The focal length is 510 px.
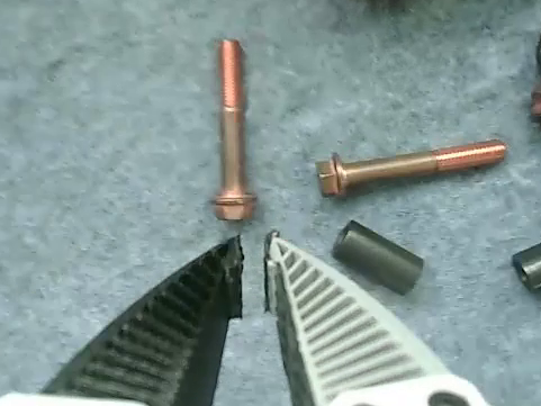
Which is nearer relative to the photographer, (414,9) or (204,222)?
(414,9)

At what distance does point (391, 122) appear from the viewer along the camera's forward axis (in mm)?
207

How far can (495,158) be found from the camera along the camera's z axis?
200mm

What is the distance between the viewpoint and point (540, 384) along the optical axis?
0.223 m

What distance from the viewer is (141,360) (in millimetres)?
86

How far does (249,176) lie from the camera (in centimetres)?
21.6

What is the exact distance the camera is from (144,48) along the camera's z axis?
0.210 meters

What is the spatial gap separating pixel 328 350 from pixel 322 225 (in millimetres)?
128

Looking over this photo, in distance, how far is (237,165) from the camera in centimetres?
20.6

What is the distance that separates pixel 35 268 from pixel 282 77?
0.458ft

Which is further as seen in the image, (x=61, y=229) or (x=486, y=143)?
(x=61, y=229)

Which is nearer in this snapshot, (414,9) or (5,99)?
(414,9)

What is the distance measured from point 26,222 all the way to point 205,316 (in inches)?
6.26

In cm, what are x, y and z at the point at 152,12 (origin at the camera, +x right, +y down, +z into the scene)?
(-4.9, -7.9, 20.8)

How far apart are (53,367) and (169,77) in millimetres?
144

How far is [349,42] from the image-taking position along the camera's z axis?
20.3 centimetres

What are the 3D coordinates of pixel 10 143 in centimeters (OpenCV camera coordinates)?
(-11.4, -2.6, 22.2)

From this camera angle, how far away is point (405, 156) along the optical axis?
203 millimetres

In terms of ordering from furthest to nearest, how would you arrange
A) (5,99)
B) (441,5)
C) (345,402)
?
(5,99)
(441,5)
(345,402)

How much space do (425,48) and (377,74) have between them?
21 millimetres

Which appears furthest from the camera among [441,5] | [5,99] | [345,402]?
[5,99]

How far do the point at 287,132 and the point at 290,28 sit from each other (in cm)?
4.2

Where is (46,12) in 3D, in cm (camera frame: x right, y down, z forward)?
(-9.5, -8.1, 21.2)
